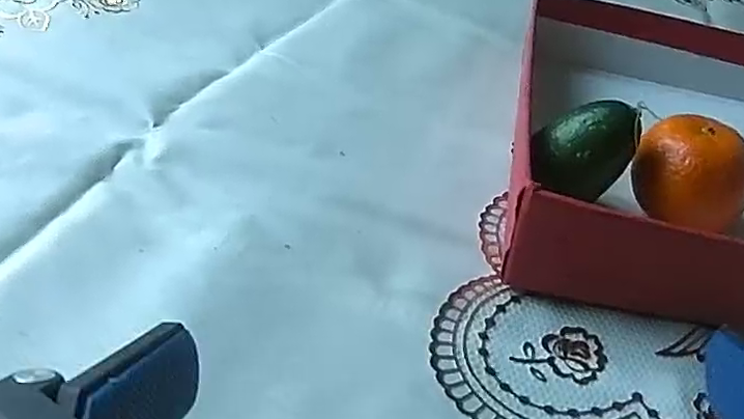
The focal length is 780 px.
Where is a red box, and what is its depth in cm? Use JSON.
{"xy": [692, 257], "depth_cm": 20.8}
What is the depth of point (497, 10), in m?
0.418
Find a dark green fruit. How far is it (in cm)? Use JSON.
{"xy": [589, 147], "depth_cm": 24.2}
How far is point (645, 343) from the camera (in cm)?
21.3
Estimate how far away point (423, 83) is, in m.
0.328
